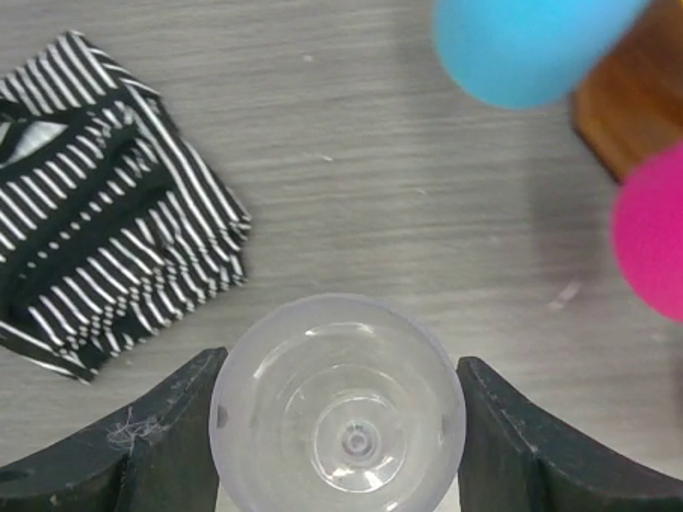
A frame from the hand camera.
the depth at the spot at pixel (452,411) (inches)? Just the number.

4.9

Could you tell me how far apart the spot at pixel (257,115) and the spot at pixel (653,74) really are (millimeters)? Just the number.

254

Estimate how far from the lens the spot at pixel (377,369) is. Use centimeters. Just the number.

13.3

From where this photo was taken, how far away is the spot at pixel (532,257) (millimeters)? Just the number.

374

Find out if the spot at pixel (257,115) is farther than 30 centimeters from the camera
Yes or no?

yes

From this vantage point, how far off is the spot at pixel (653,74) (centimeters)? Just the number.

37.6

